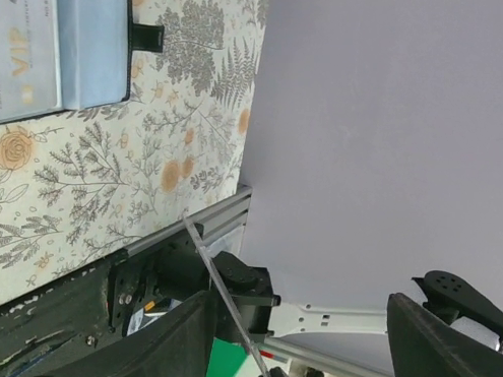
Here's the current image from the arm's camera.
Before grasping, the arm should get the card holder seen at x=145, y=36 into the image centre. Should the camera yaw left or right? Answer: left
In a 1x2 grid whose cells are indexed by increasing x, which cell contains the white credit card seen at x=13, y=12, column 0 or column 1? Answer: column 0
